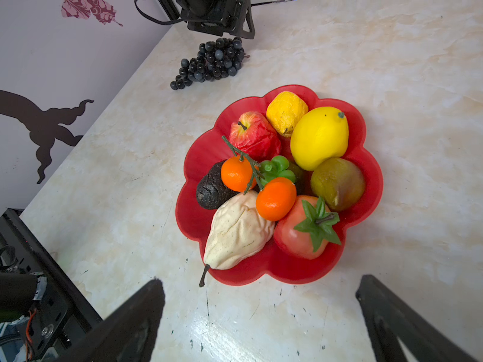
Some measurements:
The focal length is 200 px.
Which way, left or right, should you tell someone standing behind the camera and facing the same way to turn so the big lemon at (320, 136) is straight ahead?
Right
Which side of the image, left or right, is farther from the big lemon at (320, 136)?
Left
